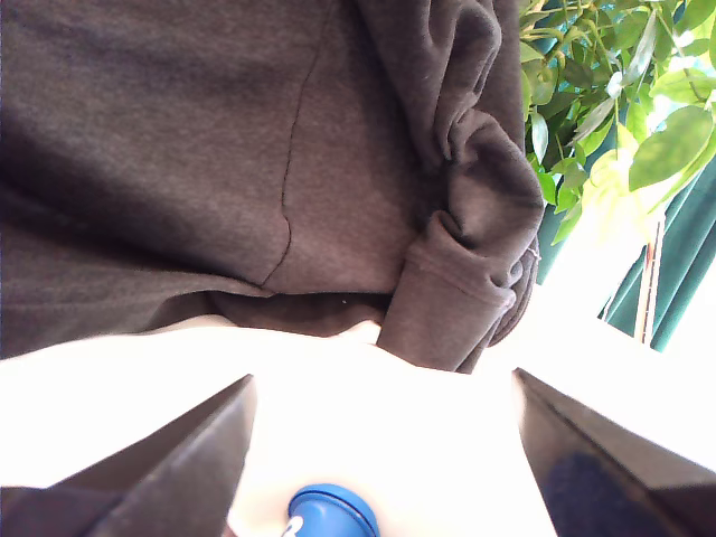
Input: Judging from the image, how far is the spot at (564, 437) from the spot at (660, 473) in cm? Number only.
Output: 2.2
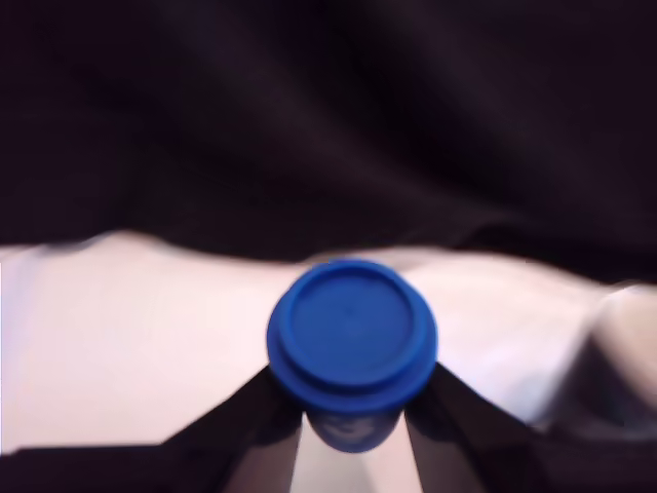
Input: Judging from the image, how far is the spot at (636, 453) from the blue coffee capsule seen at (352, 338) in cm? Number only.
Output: 4.5
